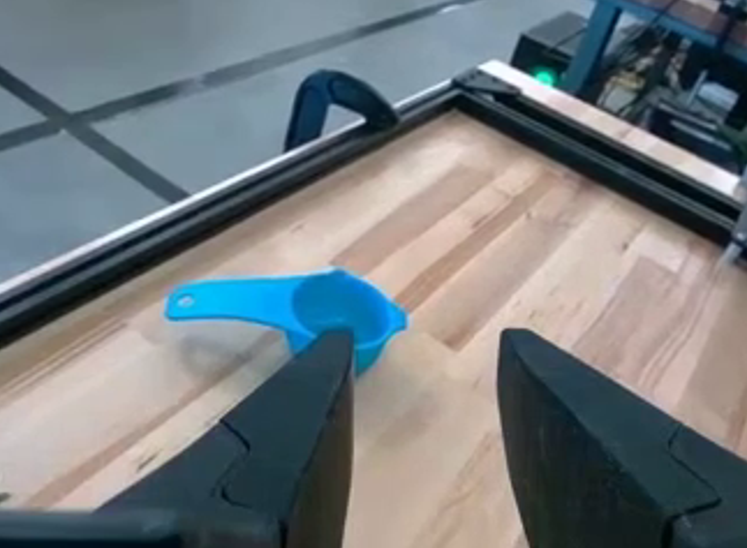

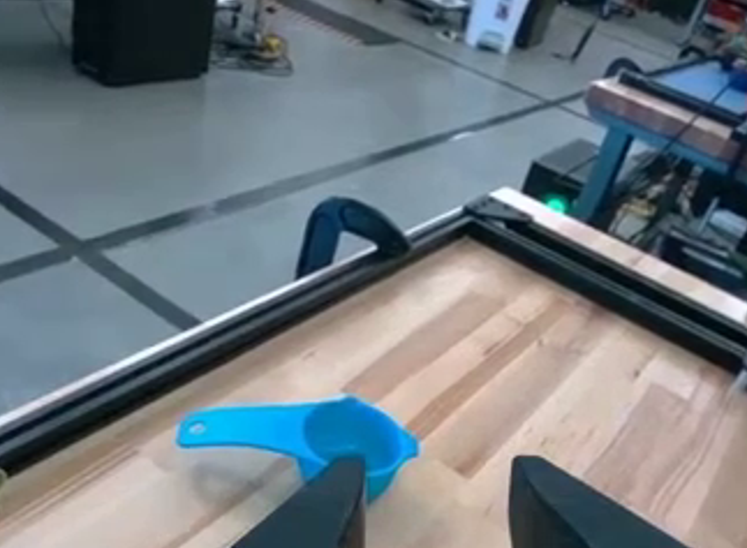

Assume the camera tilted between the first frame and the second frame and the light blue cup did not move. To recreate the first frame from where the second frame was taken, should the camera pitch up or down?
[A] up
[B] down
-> B
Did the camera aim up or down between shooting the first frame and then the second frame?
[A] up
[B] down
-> A
